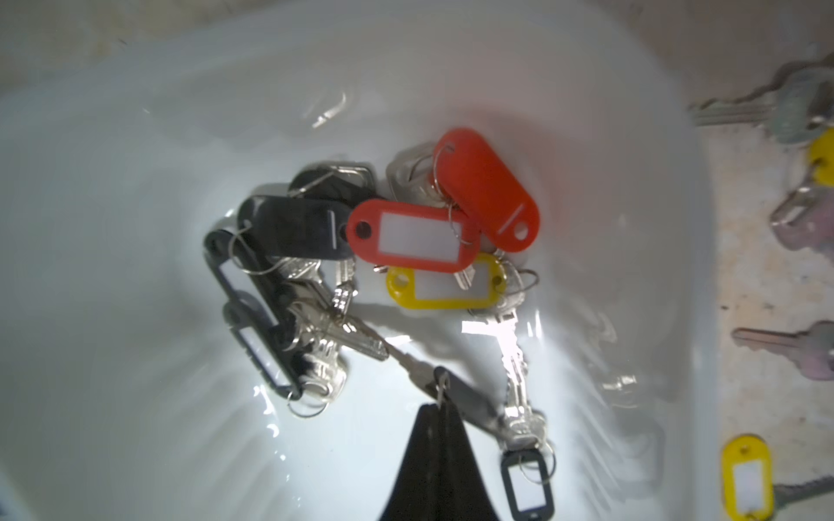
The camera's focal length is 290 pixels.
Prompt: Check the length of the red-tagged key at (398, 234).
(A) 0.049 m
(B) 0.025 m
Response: (A) 0.049 m

